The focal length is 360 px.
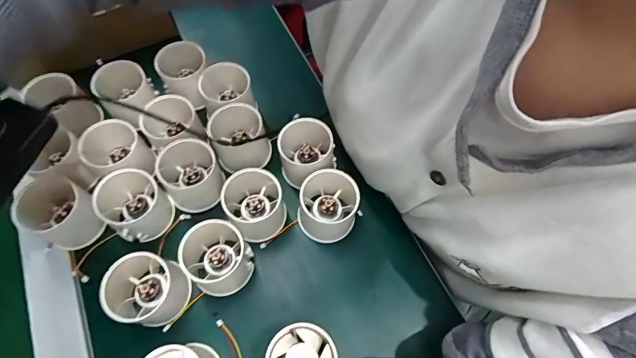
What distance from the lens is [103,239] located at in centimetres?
34.7

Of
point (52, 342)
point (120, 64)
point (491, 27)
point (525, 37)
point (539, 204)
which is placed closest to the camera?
point (525, 37)

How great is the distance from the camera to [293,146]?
0.378 meters

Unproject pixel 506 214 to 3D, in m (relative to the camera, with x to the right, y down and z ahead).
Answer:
(0.117, 0.022, 0.223)

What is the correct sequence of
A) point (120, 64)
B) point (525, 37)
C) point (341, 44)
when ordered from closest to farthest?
point (525, 37)
point (341, 44)
point (120, 64)

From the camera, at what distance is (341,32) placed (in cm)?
25.0

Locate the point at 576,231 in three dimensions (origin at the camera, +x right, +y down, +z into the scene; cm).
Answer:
(13.9, 2.8, 19.4)

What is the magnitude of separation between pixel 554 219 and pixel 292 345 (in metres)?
0.199

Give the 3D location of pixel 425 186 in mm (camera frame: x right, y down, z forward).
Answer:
(80, 6, 271)

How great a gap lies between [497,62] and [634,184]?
85mm

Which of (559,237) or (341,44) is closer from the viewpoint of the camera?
(559,237)

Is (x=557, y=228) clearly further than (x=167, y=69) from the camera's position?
No

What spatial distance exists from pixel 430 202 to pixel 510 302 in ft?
0.277

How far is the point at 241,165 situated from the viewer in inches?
14.92

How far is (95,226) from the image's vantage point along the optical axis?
0.347 meters

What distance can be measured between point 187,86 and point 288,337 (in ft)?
0.866

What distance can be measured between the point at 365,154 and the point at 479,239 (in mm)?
105

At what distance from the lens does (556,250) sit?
0.202 metres

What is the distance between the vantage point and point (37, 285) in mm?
329

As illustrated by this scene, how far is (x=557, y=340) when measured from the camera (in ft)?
0.661

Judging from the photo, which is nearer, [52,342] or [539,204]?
[539,204]

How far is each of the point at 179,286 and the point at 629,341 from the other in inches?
12.33

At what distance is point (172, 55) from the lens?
386mm
